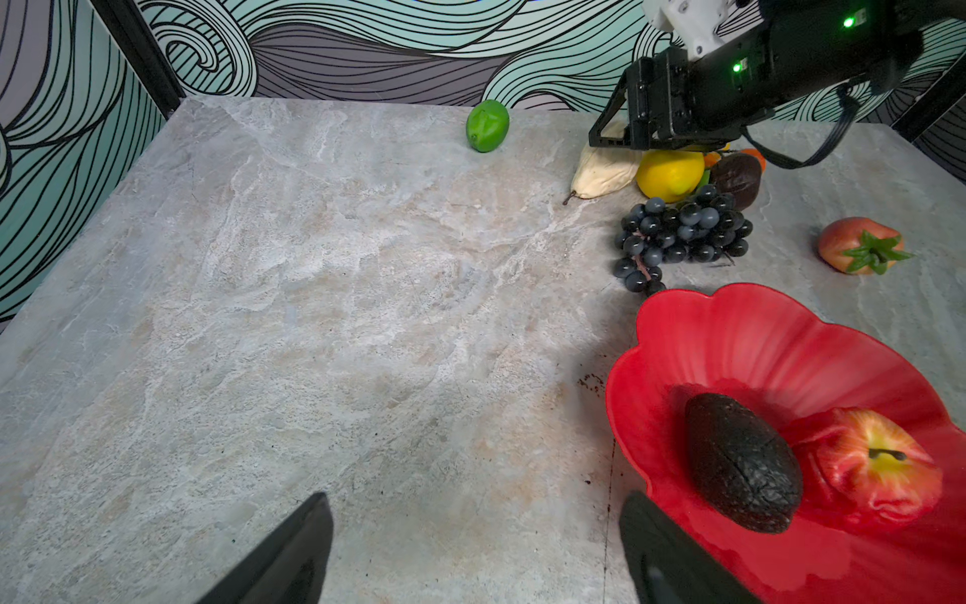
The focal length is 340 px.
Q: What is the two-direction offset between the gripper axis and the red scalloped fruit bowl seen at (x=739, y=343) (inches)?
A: The gripper should go 9 in to the right and 3 in down.
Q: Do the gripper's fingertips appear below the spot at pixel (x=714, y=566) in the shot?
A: No.
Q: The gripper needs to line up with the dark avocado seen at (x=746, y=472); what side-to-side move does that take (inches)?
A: I'd say 6 in to the right.
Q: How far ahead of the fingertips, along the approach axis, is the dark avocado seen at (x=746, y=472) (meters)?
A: 0.08 m.
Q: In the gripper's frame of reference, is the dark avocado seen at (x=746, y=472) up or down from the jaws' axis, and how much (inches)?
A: The TCP, moving up or down in the gripper's frame to center on the dark avocado seen at (x=746, y=472), needs to go 3 in down.
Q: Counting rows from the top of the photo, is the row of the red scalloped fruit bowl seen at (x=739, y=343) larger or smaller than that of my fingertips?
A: The row number is smaller for the red scalloped fruit bowl seen at (x=739, y=343).
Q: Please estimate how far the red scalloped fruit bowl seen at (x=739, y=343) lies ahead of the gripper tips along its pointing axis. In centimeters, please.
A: 18 cm along the approach axis.
